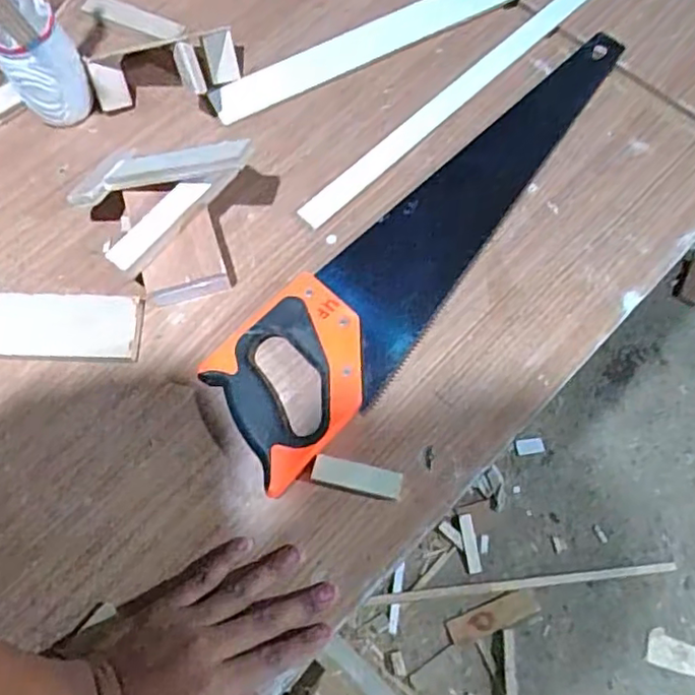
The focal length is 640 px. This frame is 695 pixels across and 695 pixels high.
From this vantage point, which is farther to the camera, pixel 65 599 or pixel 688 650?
pixel 688 650

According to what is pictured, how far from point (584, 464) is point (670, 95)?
769 millimetres

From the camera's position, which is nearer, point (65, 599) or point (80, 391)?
point (65, 599)

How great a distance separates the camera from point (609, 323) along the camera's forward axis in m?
0.528

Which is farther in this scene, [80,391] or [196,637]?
[80,391]

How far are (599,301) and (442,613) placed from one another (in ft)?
2.539

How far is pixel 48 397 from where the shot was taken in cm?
51.4

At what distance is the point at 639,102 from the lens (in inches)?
24.06

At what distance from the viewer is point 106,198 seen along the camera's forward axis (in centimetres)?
55.5

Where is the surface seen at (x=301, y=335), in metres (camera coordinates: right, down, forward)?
(-0.036, -0.009, 0.509)

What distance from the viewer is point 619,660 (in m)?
1.090

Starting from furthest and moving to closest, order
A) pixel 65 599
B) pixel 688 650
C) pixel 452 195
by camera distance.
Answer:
pixel 688 650, pixel 452 195, pixel 65 599

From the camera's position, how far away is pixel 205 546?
474 mm

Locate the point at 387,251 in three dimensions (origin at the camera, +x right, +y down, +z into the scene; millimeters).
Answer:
(34, -82, 550)

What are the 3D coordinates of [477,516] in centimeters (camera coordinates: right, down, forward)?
(23.7, 30.9, 117.8)

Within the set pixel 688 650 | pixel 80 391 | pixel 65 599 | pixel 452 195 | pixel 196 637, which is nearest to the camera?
pixel 196 637

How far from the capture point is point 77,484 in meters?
0.495

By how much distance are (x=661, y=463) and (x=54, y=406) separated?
3.611 ft

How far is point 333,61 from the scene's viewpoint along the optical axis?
2.039 feet

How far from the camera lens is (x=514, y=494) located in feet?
3.913

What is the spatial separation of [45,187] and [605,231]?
50.2 cm

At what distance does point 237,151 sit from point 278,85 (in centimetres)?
14.9

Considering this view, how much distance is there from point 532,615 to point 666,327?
631 millimetres
